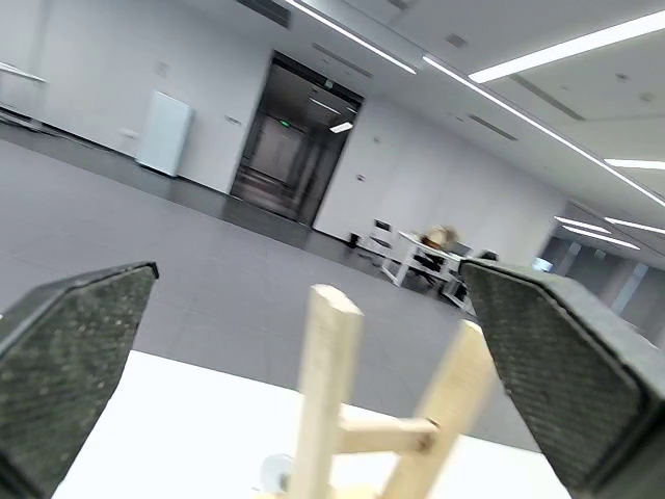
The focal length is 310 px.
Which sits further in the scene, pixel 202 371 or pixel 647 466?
pixel 202 371

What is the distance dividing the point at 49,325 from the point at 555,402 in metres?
0.10

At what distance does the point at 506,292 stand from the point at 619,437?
33mm

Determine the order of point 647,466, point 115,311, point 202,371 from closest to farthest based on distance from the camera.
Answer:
point 647,466, point 115,311, point 202,371

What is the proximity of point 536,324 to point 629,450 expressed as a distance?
24mm

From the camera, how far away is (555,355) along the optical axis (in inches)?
2.37

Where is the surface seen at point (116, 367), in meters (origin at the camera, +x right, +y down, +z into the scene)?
(-0.052, 0.028, 0.080)

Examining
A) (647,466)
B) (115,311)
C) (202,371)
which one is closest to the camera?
(647,466)

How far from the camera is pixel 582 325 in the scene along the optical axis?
5.5 centimetres

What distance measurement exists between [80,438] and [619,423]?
10.1 centimetres

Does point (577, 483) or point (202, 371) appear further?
point (202, 371)

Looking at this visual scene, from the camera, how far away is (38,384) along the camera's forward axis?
5.7 cm

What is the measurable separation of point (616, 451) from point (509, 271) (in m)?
0.04

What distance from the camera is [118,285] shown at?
8.0cm

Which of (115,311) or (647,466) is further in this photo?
(115,311)

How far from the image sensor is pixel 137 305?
0.289ft

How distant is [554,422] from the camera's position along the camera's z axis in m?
0.06

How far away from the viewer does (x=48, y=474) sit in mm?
60

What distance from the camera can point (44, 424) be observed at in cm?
5.9

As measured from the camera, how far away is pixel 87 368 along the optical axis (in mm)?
70

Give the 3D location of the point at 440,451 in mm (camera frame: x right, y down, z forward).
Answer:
(92, 154, 251)

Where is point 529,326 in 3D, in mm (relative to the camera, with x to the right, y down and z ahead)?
(43, 15, 67)

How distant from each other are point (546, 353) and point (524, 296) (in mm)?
12
